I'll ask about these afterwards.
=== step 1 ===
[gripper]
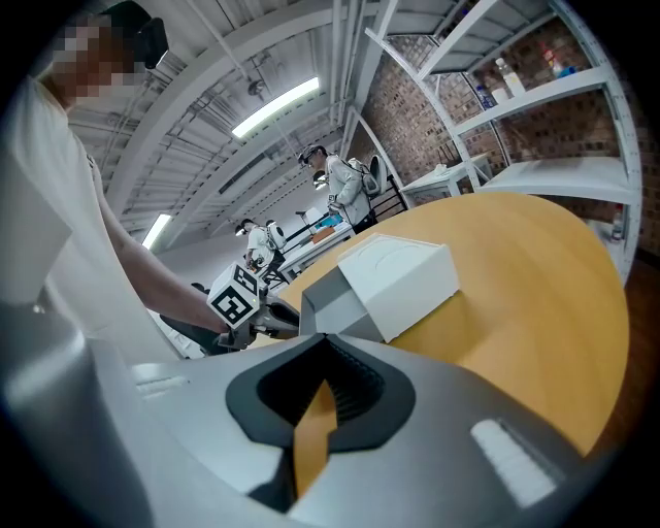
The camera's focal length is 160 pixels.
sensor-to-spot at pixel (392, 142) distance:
2.155 m
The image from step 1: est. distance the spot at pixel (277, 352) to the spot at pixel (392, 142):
3.116 m
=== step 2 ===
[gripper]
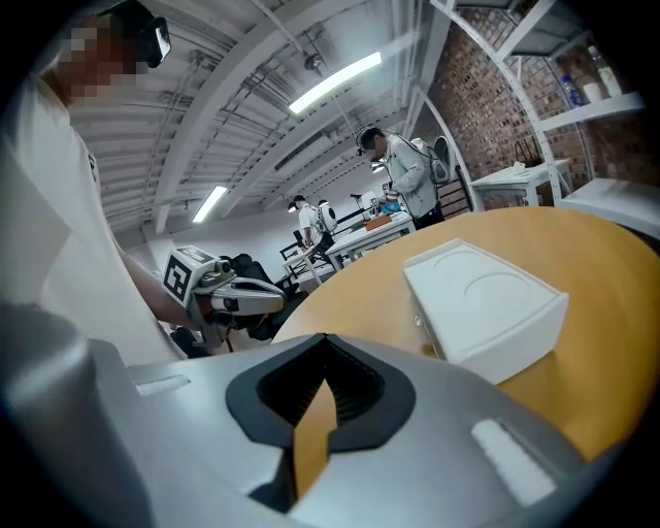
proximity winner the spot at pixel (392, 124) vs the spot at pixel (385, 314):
the spot at pixel (385, 314)
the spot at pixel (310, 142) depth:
2.979 m
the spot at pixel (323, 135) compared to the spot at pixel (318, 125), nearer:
the spot at pixel (318, 125)
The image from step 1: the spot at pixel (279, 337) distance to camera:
0.268 m
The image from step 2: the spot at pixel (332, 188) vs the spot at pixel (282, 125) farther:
the spot at pixel (332, 188)
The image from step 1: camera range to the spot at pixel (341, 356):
0.083 m
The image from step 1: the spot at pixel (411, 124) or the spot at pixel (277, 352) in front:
the spot at pixel (277, 352)
